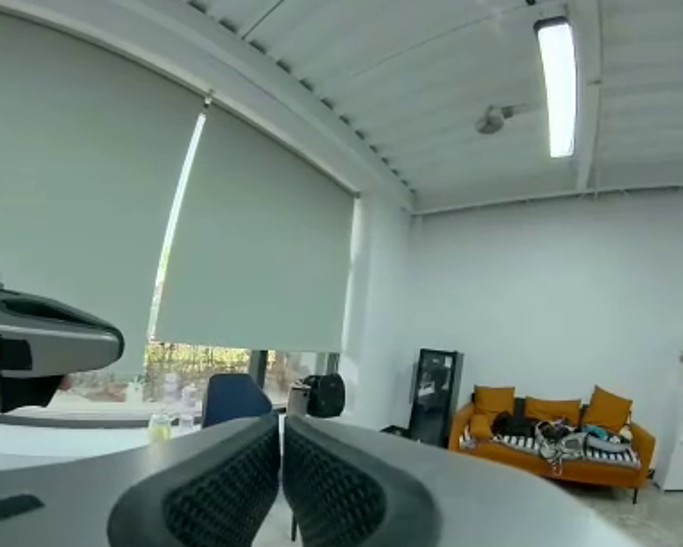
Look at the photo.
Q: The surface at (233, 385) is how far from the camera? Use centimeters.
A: 150 cm or so.
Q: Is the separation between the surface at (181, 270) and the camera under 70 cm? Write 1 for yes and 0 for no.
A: 0
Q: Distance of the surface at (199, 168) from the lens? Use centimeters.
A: Looks like 166 cm.
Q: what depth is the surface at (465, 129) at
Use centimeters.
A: 256 cm, roughly.
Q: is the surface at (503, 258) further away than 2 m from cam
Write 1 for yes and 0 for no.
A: 1
